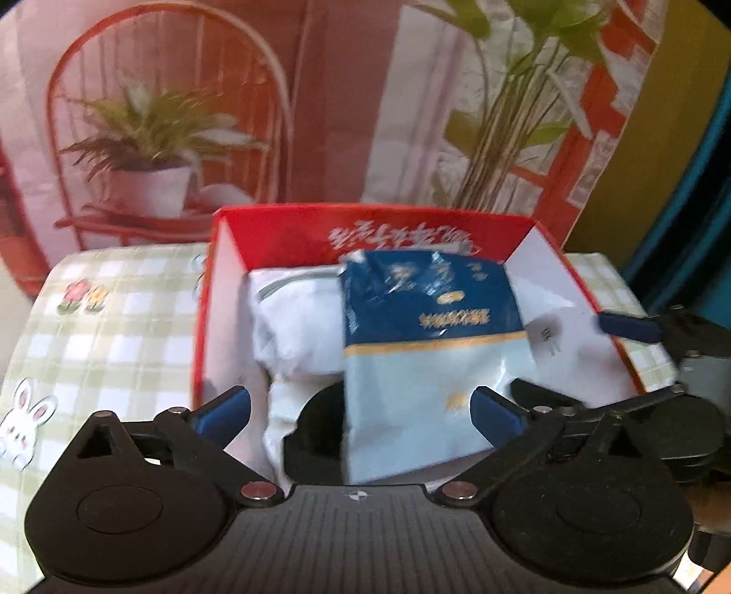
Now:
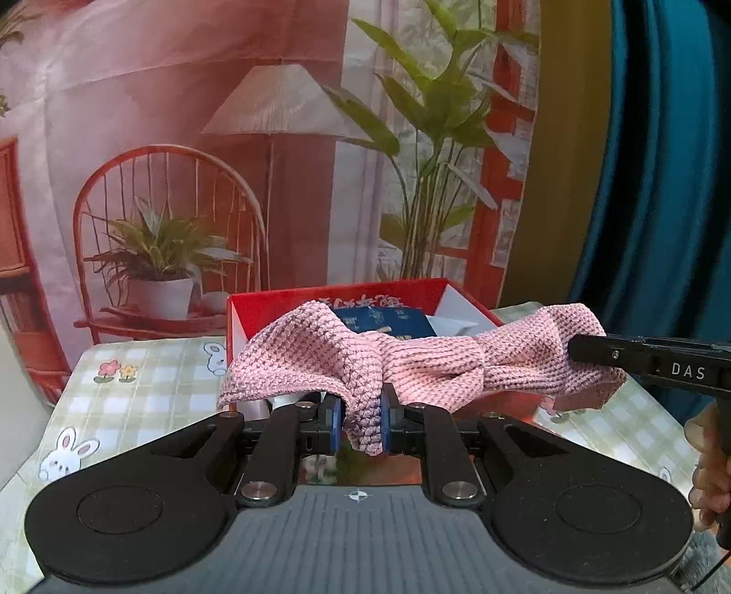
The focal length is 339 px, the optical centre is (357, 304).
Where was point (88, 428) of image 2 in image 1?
[46, 380]
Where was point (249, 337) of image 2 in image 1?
[246, 270]
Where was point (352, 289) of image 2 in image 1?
[405, 212]
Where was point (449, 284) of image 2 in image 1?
[535, 227]
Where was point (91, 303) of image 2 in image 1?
[71, 200]
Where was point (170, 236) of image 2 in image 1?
[161, 115]
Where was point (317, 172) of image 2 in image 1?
[371, 40]
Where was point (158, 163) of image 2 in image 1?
[148, 26]
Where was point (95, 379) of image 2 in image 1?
[58, 309]
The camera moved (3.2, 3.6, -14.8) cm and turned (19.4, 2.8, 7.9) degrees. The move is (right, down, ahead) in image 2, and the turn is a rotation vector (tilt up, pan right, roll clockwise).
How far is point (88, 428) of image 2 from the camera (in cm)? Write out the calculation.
In image 1: (46, 380)
Lens distortion: too large to triangulate
Depth by eye ≈ 32.3 cm
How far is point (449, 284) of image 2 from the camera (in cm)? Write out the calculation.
In image 1: (535, 227)
Lens distortion: too large to triangulate
Depth by eye ≈ 47.8 cm
